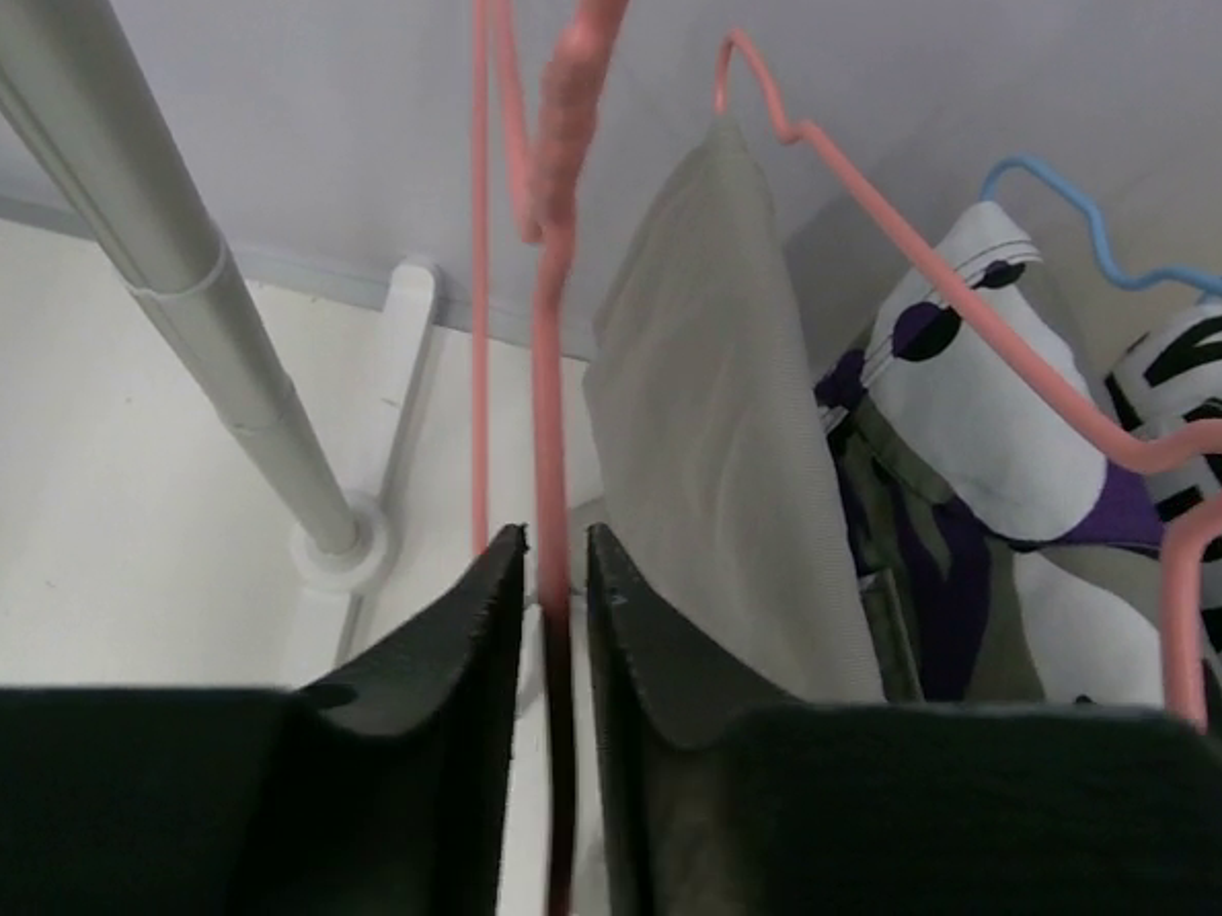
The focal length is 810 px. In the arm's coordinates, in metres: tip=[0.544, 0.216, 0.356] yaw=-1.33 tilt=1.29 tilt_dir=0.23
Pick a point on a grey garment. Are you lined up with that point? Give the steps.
Grey garment: at (719, 479)
Going straight down, the gripper lands at: (525, 704)
Gap right in the picture ≈ 0.054 m
Gap up in the picture ≈ 0.044 m
Picture right, in the arm's axes = (cos(yaw), sin(yaw)) = (cos(-1.33), sin(-1.33)) = (0.238, -0.971)
Picture up, in the arm's axes = (-sin(yaw), cos(yaw)) = (0.971, 0.238)
Move = gap right × picture right + gap up × picture up = 0.054 × (0.238, -0.971) + 0.044 × (0.971, 0.238) = (0.056, -0.042) m
Goal = tip + move = (0.544, 0.216) + (0.056, -0.042) = (0.600, 0.174) m
Length of the move = √(0.056² + (-0.042)²) = 0.070 m
Lined up (within 0.02 m)? 0.070 ≥ 0.02, so no
